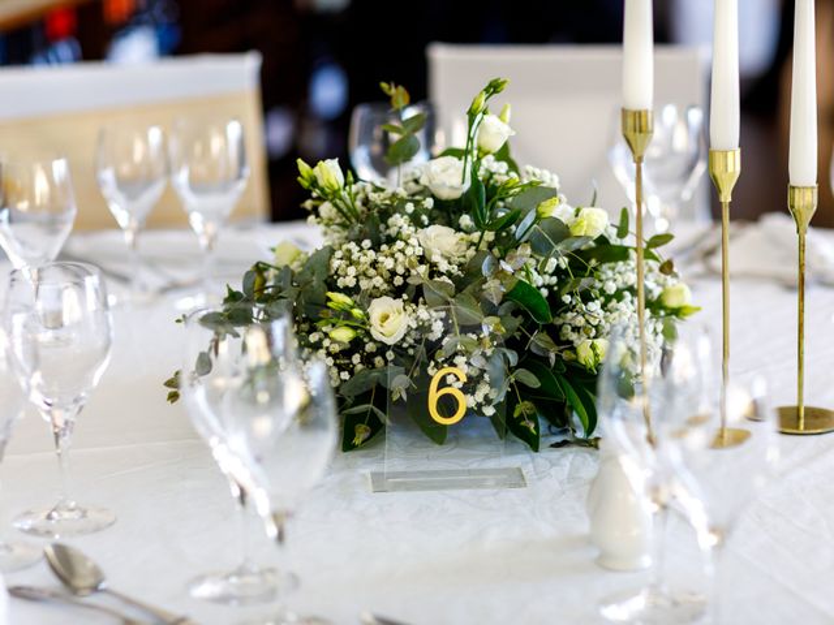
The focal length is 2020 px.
The glass stem located at x=63, y=449 is approximately 0.01 m in width.
Comparing the real dimensions of the glass base located at x=243, y=586 and the wine glass located at x=216, y=439, the bigger is the wine glass.
The estimated width of the floral centerpiece located at x=460, y=287 is 0.36 m.
Judging true size, the larger of the glass stem located at x=63, y=449 and the tall gold candlestick located at x=637, y=150 is the tall gold candlestick.
